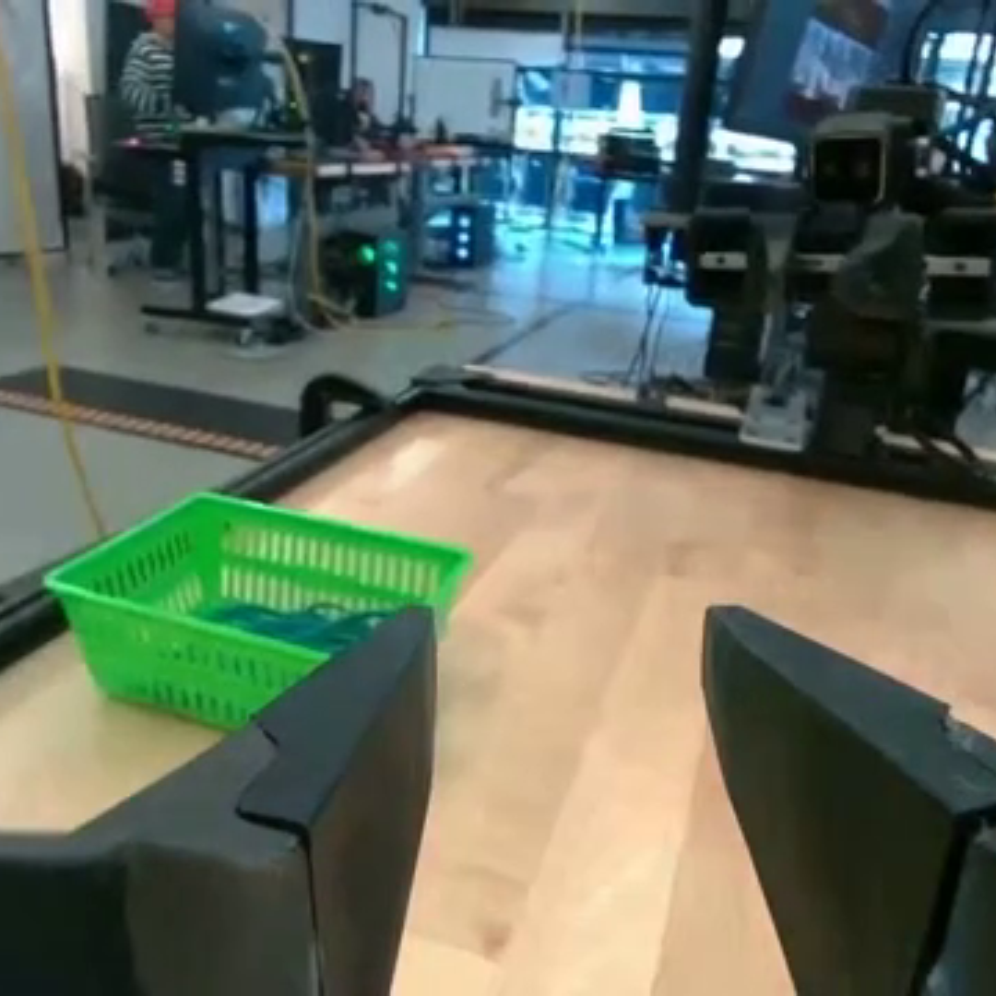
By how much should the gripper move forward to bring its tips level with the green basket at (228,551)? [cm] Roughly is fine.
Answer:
roughly 32cm
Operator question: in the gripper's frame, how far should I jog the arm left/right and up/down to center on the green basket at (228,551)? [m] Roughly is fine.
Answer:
left 0.14m and down 0.12m
